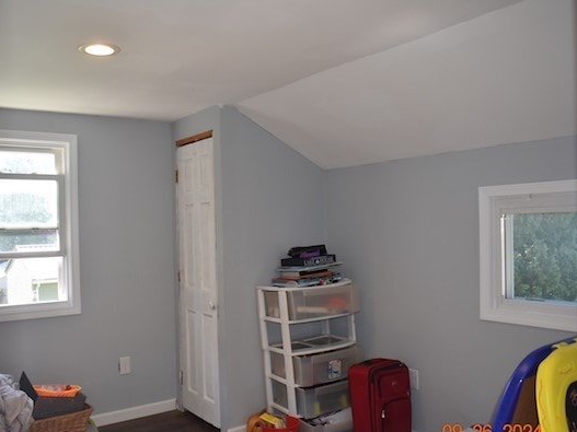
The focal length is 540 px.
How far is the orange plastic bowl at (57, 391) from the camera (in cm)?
352.5
